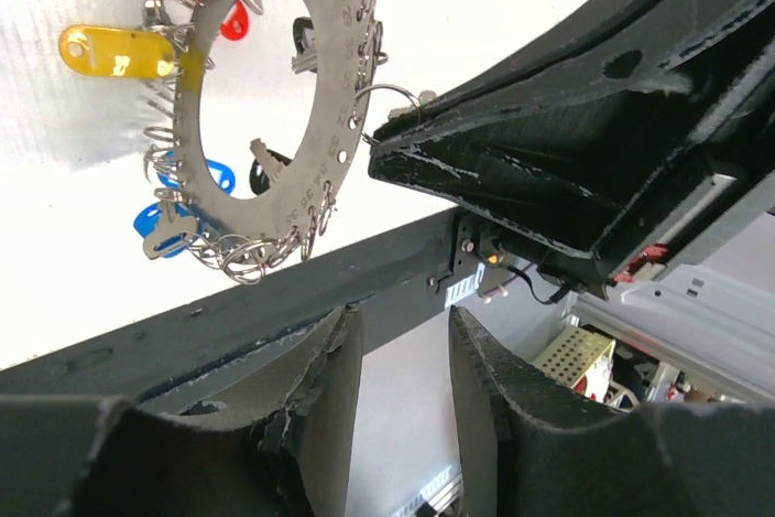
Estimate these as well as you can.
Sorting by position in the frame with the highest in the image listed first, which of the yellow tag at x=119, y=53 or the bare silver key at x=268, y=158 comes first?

The yellow tag.

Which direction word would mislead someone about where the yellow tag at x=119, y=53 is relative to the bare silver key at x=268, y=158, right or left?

Right.

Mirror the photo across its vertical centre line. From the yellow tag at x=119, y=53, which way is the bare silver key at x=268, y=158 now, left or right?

Left.

